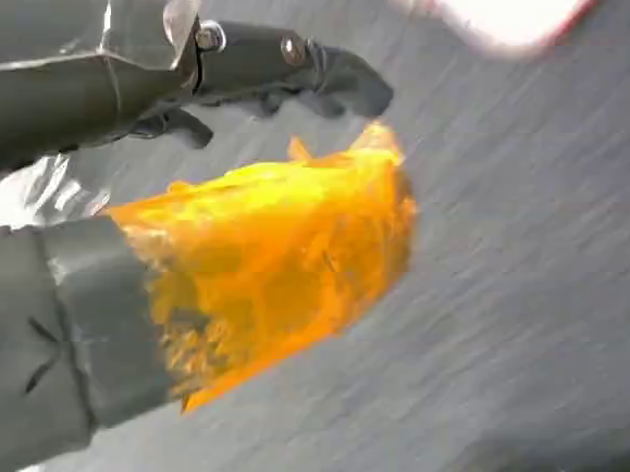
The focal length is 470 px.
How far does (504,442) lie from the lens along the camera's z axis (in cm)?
54.2

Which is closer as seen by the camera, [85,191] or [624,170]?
[624,170]

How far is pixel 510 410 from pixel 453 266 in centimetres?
17.7

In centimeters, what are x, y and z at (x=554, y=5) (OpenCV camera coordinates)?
(27.8, -26.9, 56.7)

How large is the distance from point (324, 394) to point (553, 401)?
286 mm

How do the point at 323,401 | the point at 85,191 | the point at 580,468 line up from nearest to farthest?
the point at 580,468
the point at 323,401
the point at 85,191

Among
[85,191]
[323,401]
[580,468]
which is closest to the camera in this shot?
[580,468]

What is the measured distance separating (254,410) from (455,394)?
0.310 meters

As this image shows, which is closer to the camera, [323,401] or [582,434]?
[582,434]

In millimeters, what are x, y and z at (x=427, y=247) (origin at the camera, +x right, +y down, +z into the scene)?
(145, 15, 628)

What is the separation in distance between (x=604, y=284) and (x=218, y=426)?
0.580 m

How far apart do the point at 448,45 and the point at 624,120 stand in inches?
9.56

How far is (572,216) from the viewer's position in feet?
1.784

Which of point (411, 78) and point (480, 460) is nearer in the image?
point (480, 460)

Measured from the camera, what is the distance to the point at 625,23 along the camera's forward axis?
1.790ft

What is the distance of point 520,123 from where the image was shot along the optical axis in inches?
23.39

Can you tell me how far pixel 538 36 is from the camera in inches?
22.77

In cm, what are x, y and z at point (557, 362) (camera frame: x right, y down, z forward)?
(26.2, 13.8, 52.7)

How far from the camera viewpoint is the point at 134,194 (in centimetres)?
102.1

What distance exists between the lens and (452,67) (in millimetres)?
657

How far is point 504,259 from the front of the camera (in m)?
0.575

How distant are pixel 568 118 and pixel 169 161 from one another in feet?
2.425

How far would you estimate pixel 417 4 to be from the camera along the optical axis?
69.3 cm
